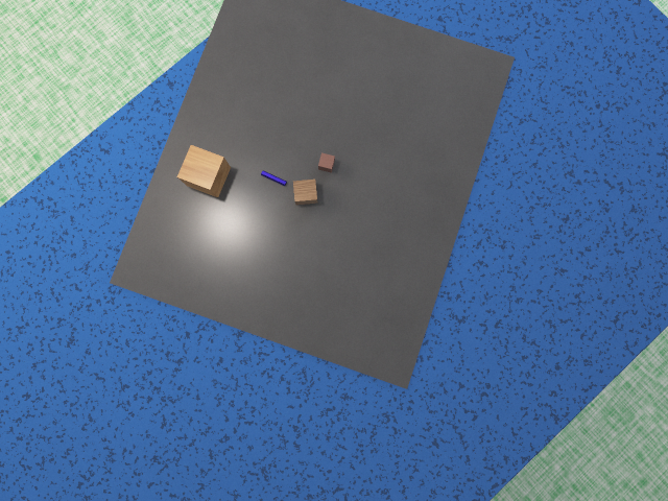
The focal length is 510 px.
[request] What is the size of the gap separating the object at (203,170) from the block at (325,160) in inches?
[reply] 5.0
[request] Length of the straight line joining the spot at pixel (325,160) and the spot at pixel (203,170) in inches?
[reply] 6.7
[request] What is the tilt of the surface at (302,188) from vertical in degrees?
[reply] 90
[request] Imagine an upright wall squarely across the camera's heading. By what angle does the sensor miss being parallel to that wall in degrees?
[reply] 83
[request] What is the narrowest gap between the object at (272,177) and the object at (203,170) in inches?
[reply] 1.8
